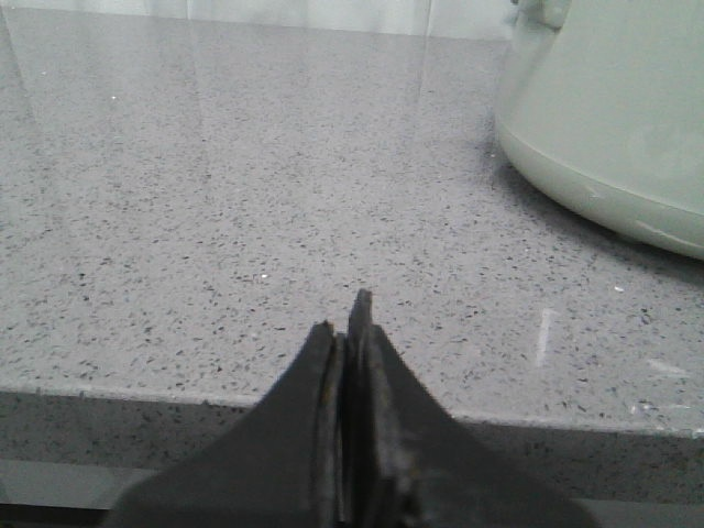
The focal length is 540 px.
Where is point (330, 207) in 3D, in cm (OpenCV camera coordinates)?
(-1.2, -1.8, 29.5)

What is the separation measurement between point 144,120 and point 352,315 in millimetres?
327

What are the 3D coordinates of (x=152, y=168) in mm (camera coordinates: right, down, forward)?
(-120, -42, 323)

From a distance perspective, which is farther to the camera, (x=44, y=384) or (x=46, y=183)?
(x=46, y=183)

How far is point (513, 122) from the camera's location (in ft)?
0.99

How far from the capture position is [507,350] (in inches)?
8.02

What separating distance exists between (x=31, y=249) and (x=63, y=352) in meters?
0.08

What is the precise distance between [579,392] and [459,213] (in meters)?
0.13

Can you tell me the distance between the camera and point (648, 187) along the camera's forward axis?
23.7 cm

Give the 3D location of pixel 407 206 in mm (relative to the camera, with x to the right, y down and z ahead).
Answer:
(30, -19, 300)

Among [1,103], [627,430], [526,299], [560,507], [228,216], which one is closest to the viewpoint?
[560,507]

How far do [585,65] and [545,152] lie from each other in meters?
0.04

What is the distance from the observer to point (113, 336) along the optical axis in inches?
7.85

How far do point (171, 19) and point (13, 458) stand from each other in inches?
25.88

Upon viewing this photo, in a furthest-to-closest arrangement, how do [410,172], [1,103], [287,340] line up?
[1,103]
[410,172]
[287,340]

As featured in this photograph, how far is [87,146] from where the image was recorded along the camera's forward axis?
0.34 meters

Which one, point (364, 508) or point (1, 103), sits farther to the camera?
point (1, 103)

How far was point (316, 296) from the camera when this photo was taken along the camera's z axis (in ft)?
0.74

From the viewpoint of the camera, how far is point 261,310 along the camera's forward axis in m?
0.22

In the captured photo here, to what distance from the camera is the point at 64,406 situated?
0.581 feet

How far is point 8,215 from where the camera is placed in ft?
0.88

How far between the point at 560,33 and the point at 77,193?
0.26 metres

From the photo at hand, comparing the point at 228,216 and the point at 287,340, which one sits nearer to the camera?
the point at 287,340
